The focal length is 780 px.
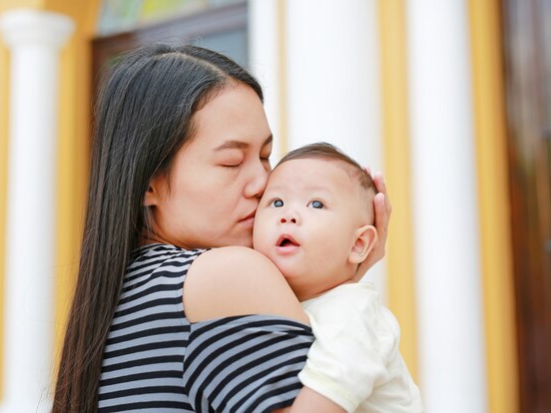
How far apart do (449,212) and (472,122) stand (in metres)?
0.38

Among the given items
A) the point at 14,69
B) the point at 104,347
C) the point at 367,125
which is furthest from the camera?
the point at 14,69

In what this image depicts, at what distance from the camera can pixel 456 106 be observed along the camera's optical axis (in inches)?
120

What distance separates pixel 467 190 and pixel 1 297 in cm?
292

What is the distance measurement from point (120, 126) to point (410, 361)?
2.14 m

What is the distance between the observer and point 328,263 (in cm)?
122

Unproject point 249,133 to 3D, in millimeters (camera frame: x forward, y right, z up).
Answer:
(1264, -43, 119)

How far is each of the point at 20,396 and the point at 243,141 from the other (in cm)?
338

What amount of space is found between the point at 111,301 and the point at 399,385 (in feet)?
1.50

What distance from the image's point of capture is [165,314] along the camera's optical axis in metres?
1.09

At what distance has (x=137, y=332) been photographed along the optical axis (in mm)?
1124

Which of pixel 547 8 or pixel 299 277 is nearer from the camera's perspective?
pixel 299 277

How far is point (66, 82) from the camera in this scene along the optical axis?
15.5 feet

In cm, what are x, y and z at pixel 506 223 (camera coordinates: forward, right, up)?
(325, 96, -7)

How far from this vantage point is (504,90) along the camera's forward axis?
10.8 ft

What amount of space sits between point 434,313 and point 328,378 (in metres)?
2.10

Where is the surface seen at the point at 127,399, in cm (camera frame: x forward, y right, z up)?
(112, -21, -28)

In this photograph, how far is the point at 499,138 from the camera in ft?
10.7

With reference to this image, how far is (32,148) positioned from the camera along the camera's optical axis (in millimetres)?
4398

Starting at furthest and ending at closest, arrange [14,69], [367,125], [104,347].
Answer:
[14,69], [367,125], [104,347]

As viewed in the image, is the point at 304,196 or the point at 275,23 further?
the point at 275,23

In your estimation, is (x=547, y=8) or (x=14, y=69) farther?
(x=14, y=69)

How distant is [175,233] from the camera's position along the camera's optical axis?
4.22 feet
